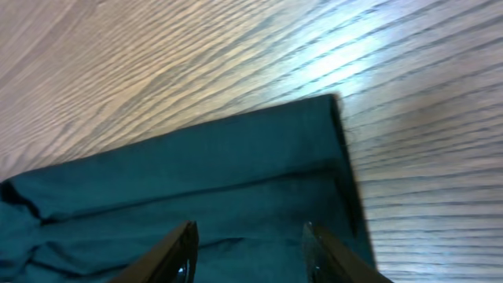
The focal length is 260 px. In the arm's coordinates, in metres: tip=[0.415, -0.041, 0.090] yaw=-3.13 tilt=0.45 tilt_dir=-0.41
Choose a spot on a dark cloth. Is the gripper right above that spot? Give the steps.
Dark cloth: at (247, 174)
Where the gripper would land: (303, 159)
Offset right in the image ≈ -0.043 m
Offset up in the image ≈ -0.018 m
Image right, in the arm's axes = (cos(yaw), sin(yaw)) = (cos(-3.13), sin(-3.13)) = (-1.000, -0.012)
Image up, in the arm's axes = (-sin(yaw), cos(yaw)) = (0.012, -1.000)
Move = offset right · image right + offset up · image up = -0.043 · (-1.000, -0.012) + (-0.018) · (0.012, -1.000) = (0.043, 0.019) m
Goal = tip + move = (0.415, -0.041) + (0.043, 0.019) = (0.458, -0.022) m
Length of the move = √(0.043² + 0.019²) = 0.047 m
Lined up (within 0.02 m)? 0.047 ≥ 0.02, so no
